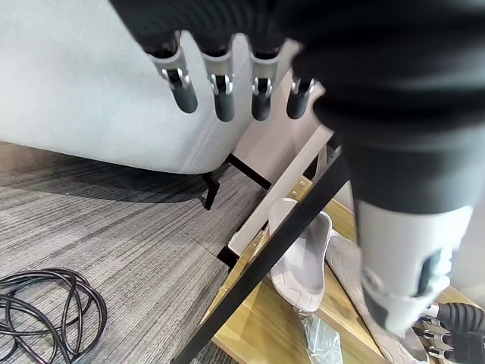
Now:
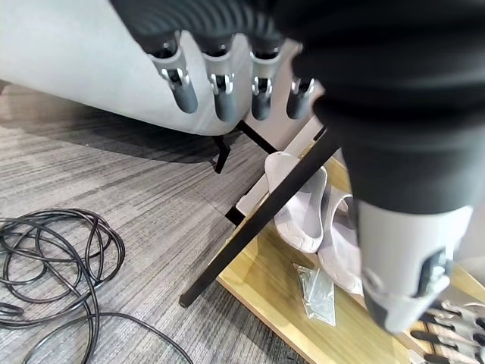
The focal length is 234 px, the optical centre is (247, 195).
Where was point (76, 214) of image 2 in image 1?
[51, 274]
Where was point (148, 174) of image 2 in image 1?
[133, 218]
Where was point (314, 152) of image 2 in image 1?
[309, 203]
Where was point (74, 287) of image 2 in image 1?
[49, 363]
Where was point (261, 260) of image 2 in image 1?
[258, 308]
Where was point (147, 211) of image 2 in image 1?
[132, 261]
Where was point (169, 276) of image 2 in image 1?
[157, 337]
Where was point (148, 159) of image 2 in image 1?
[133, 202]
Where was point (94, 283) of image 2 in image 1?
[72, 357]
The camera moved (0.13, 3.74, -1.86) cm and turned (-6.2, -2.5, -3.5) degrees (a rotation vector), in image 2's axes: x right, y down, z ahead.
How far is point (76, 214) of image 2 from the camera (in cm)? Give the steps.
Same point in image 1: (51, 274)
Lens distortion: small
With the camera's turn undone = (51, 274) rotated by (6.2, 2.5, 3.5) degrees = (69, 234)
Shift in y = 234 - 214 = 20 px
Pixels from centre = 234 - 195 = 39 px
Depth = (focal length · move down - pixels from centre · move ahead) / shift = (234 · 3.74 - 39 · (-1.86)) / 20 = (875.16 - (-72.54)) / 20 = 947.7 / 20 = 47.4 cm
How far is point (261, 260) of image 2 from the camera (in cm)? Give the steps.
Same point in image 1: (258, 308)
Lens distortion: small
With the camera's turn undone = (258, 308) rotated by (6.2, 2.5, 3.5) degrees = (262, 279)
Shift in y = 279 - 260 = 19 px
Pixels from centre = 279 - 195 = 84 px
Depth = (focal length · move down - pixels from centre · move ahead) / shift = (234 · 3.74 - 84 · (-1.86)) / 19 = (875.16 - (-156.24)) / 19 = 1031.4 / 19 = 54.3 cm
